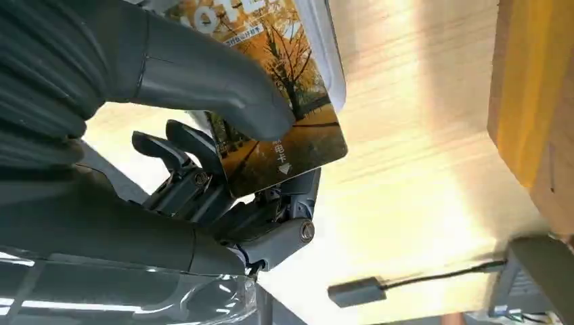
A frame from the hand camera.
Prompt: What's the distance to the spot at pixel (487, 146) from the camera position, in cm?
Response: Roughly 26.7 cm.

